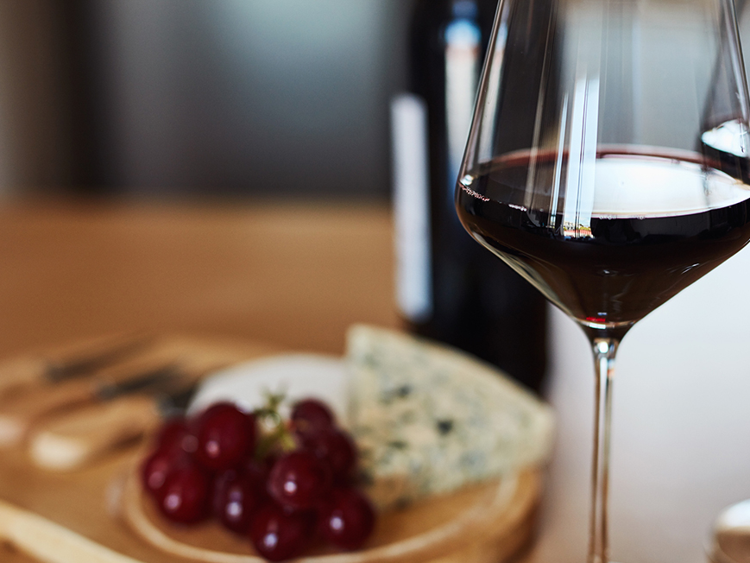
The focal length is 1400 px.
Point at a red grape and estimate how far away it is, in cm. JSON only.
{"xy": [223, 437], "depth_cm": 58.1}
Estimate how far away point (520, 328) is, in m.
0.728
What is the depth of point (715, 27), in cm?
47.2
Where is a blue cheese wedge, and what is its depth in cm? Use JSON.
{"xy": [435, 417], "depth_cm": 65.0}
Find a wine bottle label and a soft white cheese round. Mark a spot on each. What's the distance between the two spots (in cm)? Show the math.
Wine bottle label: pixel (410, 207), depth ≈ 71.7 cm
Soft white cheese round: pixel (277, 381), depth ≈ 67.0 cm
Difference across the image ≈ 10.5 cm
Depth difference = 71.7 - 67.0 = 4.7 cm
Straight-line distance = √(difference across the image² + depth difference²) = √(10.5² + 4.7²) = 11.5 cm
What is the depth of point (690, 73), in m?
0.473
